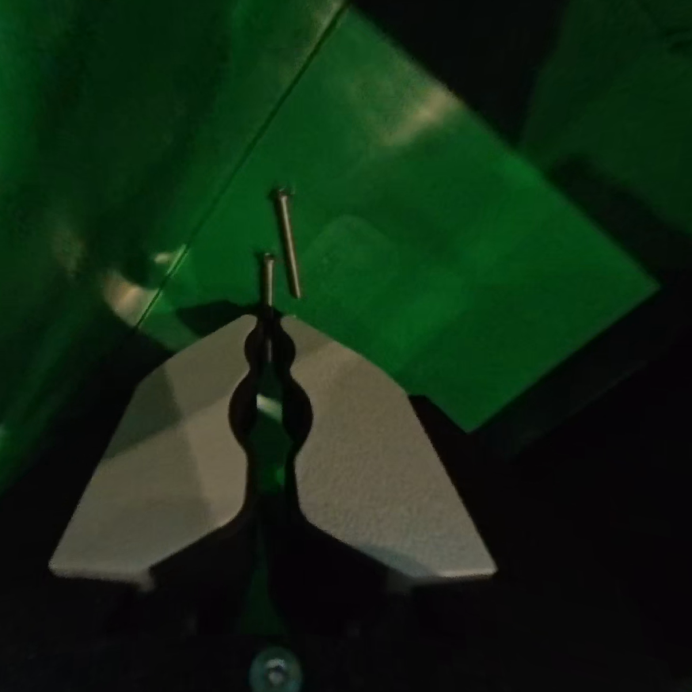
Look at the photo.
Give the depth of the spot at pixel (594, 215) relative to the camera. Around 13.8 centimeters.
Estimate the distance that separates the spot at pixel (594, 215) and the spot at pixel (620, 558). Around 9.0 centimeters.
Please estimate how far the spot at pixel (176, 649) lies from the spot at pixel (211, 64). Around 9.6 centimeters.
Work out which of the spot at pixel (367, 605) and the spot at pixel (620, 558) is closer to the camera. The spot at pixel (367, 605).
Depth reading at the spot at pixel (211, 64)? Around 8.7 centimeters.
Now find how far the spot at pixel (251, 244) is from the spot at pixel (470, 17). Around 7.4 centimeters.
